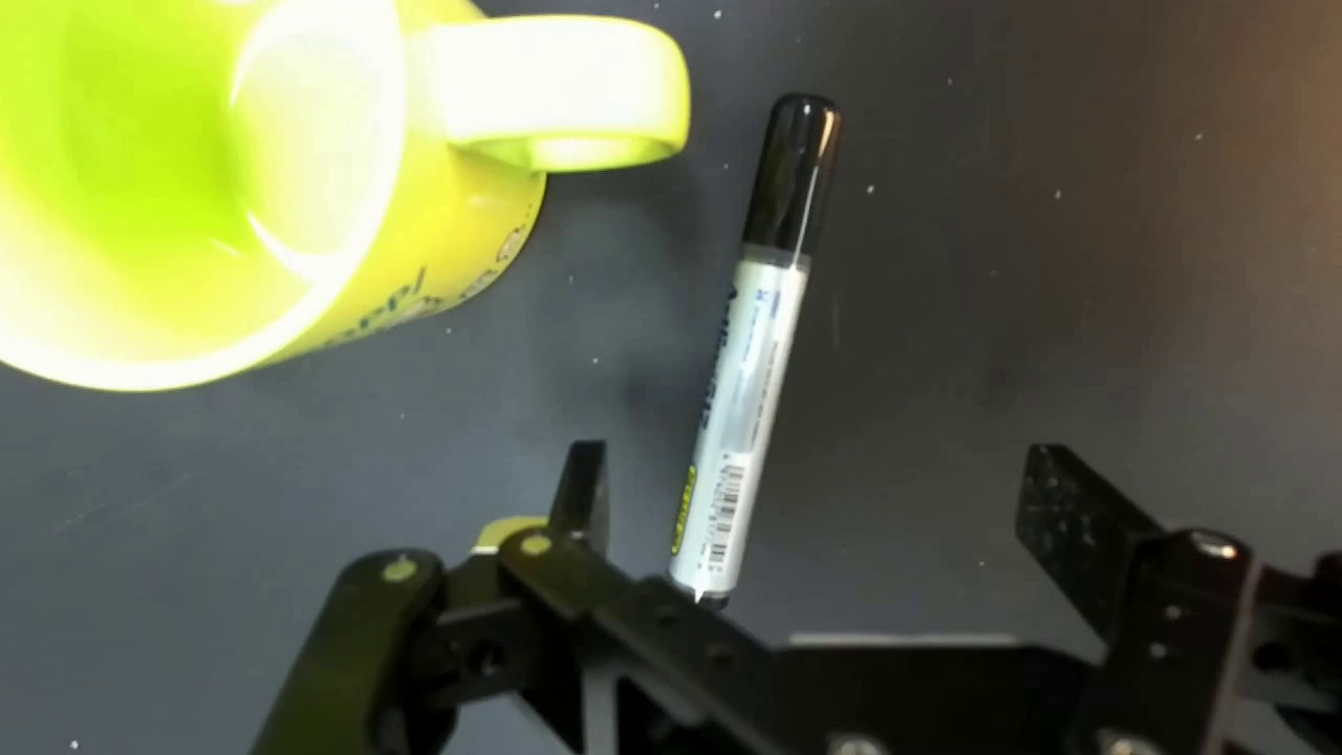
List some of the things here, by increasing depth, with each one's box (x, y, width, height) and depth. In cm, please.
1. yellow mug: [0, 0, 689, 390], 17.6 cm
2. white marker pen: [669, 94, 172, 513], 17.8 cm

